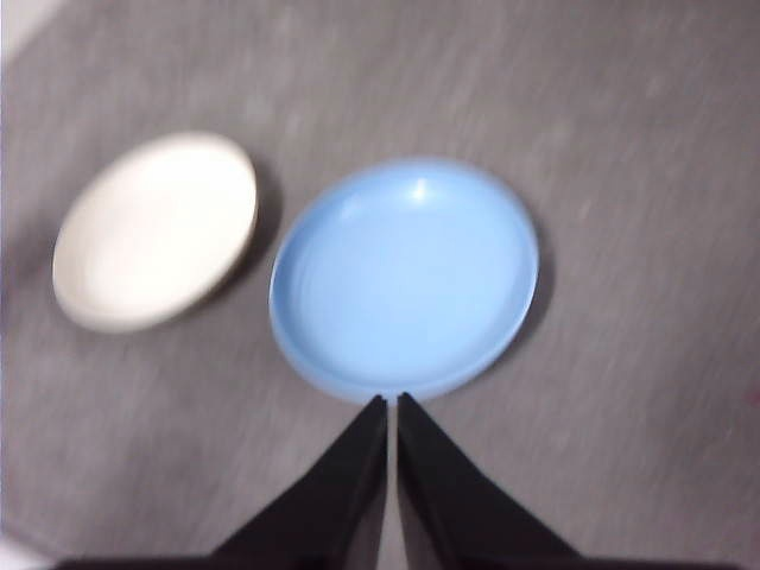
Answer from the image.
Question: To withdraw sideways from the blue plate near (405, 276), should the gripper move to the left or to the right?
Answer: left

Question: which way must the white plate near (154, 228) travel sideways to end up centred in the photo?
Answer: right

